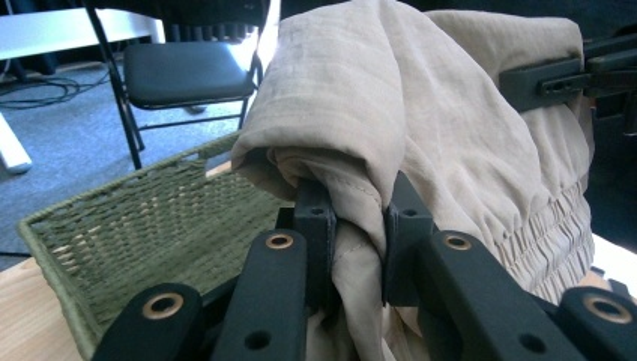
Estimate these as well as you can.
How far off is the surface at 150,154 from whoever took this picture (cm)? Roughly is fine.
134

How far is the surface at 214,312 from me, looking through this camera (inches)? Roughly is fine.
3

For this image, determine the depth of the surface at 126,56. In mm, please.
1047

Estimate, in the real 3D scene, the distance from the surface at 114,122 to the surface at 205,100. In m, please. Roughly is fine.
0.76

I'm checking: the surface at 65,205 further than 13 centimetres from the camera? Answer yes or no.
Yes.

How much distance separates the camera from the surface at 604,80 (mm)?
177

